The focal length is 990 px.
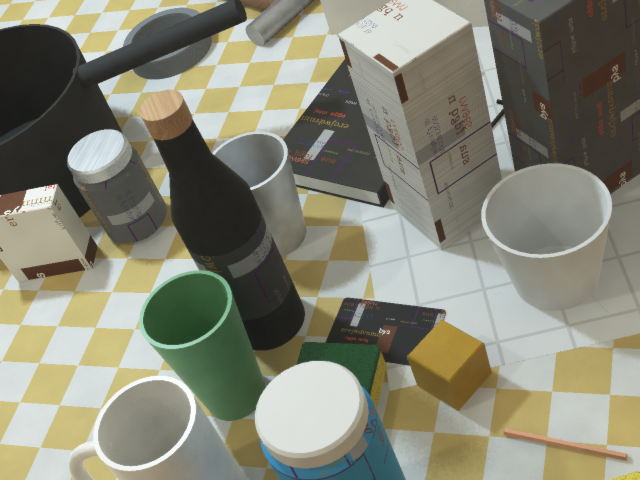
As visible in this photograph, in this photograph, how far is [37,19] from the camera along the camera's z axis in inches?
48.62

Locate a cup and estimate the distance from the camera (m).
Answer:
(211, 356), 0.677 m

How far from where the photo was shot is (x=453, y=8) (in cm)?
97.5

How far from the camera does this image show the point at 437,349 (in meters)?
0.69

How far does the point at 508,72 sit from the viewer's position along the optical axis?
71.9 centimetres

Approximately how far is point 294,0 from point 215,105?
0.500 ft

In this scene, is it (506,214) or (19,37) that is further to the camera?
(19,37)

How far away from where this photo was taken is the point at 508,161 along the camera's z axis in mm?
848

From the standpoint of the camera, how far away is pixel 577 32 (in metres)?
0.67

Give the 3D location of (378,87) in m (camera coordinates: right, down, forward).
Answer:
(0.042, -0.109, 0.709)

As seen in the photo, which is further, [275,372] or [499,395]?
[275,372]

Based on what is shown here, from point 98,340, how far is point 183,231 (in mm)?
196

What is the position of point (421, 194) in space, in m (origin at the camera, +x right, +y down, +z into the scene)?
(0.078, -0.035, 0.764)

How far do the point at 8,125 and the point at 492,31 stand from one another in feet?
1.94

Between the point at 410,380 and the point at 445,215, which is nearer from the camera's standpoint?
the point at 410,380

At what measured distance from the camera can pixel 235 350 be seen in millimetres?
693

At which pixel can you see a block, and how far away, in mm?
(450, 364), 679 mm

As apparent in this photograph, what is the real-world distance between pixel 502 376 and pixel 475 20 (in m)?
0.42

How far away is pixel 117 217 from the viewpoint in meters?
0.88
